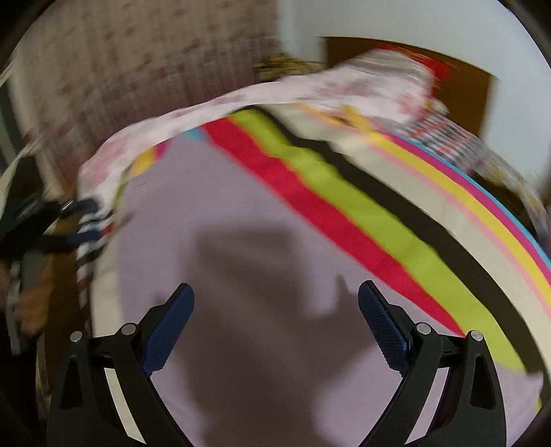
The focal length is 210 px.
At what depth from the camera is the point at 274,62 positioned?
1.51 metres

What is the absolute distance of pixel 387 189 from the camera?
255 mm

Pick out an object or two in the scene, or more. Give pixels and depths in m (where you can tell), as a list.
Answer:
- pink floral quilt [275, 92]: 0.958 m
- patterned curtain [137, 69]

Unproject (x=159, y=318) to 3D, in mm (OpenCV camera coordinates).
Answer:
(-49, 38, 73)

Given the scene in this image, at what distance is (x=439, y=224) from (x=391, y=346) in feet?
0.71

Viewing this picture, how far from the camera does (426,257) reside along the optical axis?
0.604 ft

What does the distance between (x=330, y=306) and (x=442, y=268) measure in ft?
0.45

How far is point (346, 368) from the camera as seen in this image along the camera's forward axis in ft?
0.39

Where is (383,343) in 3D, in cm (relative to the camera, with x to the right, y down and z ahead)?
(4.6, 5.0, 7.3)

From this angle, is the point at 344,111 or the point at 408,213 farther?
the point at 344,111

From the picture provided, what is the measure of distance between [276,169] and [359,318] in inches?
8.48

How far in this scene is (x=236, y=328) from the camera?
0.14m

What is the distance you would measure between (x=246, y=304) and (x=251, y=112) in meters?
0.40

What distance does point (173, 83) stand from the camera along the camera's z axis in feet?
4.22

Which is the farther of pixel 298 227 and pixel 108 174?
pixel 108 174

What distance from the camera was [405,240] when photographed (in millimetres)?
202

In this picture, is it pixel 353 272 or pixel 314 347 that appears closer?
pixel 314 347

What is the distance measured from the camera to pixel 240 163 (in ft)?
0.96
